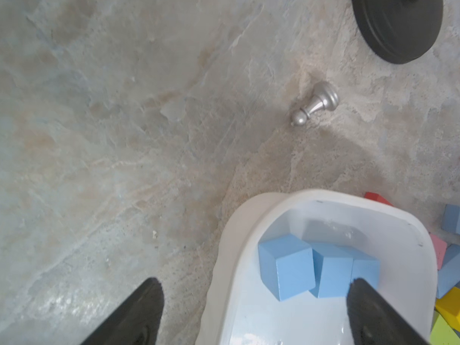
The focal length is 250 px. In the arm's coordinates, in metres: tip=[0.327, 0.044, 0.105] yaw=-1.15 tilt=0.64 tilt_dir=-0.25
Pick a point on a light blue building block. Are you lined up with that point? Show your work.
Light blue building block: pixel (333, 260)
Where the gripper would land if it went straight down: (201, 223)
Gap right in the image ≈ 0.091 m
Gap up in the image ≈ -0.029 m
Image right, in the arm's axes = (cos(yaw), sin(yaw)) = (cos(-1.15), sin(-1.15)) = (0.408, -0.913)
Image up, in the arm's axes = (-sin(yaw), cos(yaw)) = (0.913, 0.408)
Move = gap right × image right + gap up × image up = 0.091 × (0.408, -0.913) + (-0.029) × (0.913, 0.408) = (0.011, -0.095) m
Goal = tip + move = (0.327, 0.044) + (0.011, -0.095) = (0.338, -0.051) m
Length of the move = √(0.011² + (-0.095)²) = 0.096 m
Lined up (within 0.02 m)? 0.096 ≥ 0.02, so no
